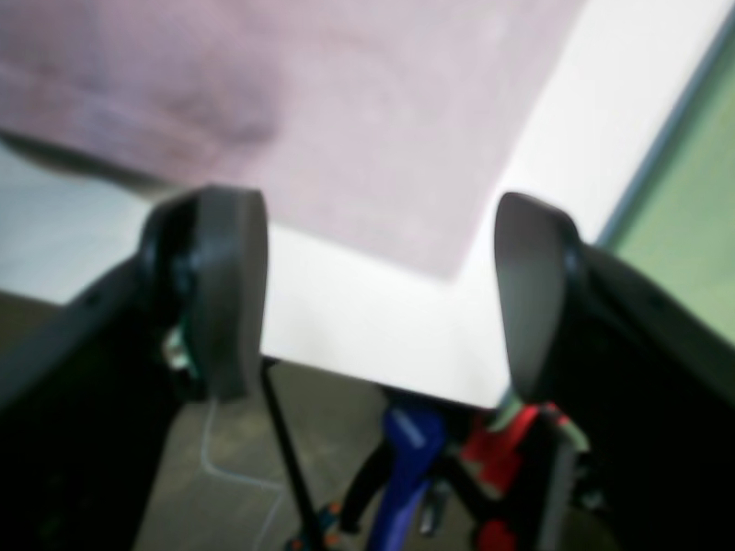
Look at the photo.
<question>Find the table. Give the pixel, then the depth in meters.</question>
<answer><379, 338>, 0.205 m</answer>
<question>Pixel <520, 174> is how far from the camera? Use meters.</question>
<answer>0.199 m</answer>
